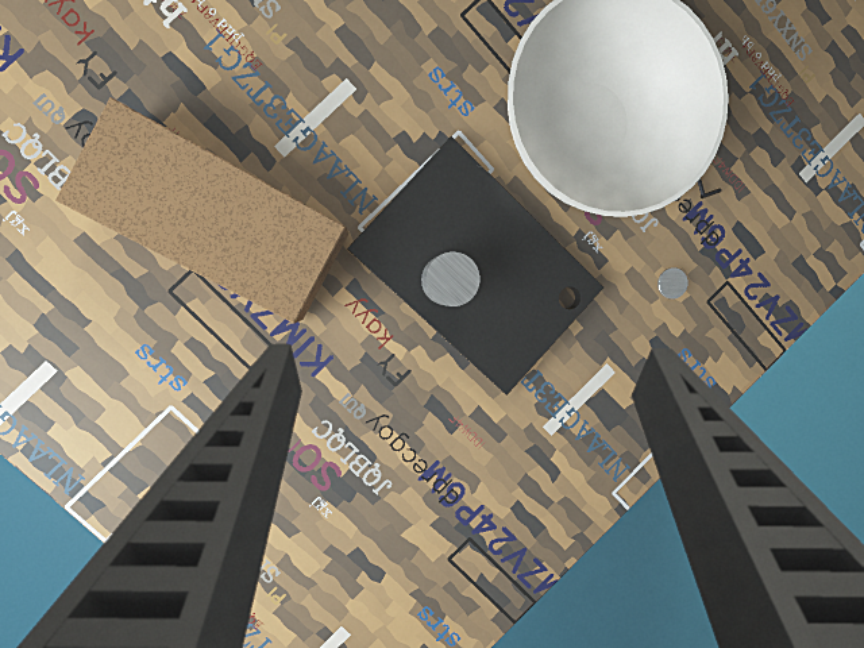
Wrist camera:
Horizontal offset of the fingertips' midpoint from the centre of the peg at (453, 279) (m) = 0.04
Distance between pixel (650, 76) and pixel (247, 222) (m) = 0.27
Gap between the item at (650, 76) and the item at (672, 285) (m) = 0.06
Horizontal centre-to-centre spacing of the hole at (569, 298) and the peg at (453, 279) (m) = 0.09
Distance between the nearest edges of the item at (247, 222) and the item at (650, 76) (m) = 0.11
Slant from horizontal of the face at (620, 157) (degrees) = 8
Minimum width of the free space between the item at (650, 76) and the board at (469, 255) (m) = 0.02
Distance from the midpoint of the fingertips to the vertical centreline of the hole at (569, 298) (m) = 0.11
